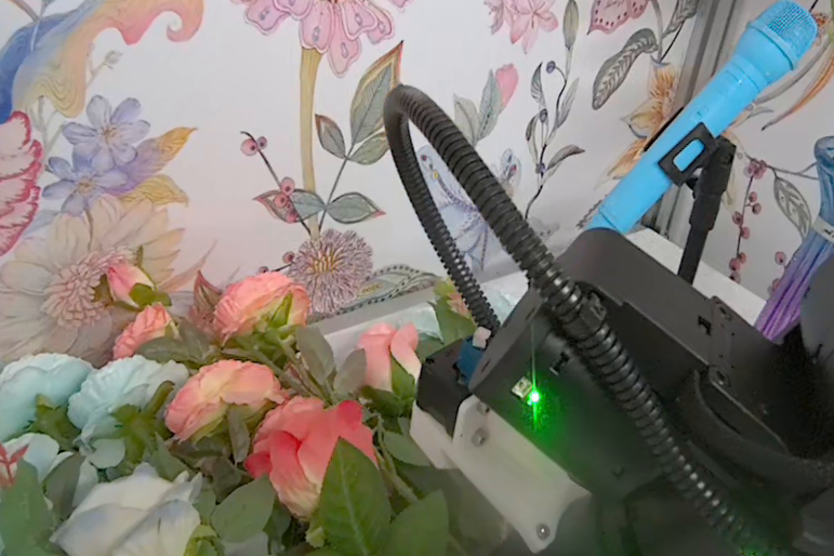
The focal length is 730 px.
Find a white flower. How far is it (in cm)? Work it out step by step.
Pixel: (133, 521)
Edges: (83, 499), (186, 548)
Size in the image = √((186 - 83)² + (548 - 499)²) = 114 px
Physical size ≈ 5.1 cm
Depth = focal length · physical size / size in the image = 730 · 5.1 / 114 = 32.7 cm
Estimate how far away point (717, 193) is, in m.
0.614
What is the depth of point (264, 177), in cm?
55.5
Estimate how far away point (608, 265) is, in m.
0.229
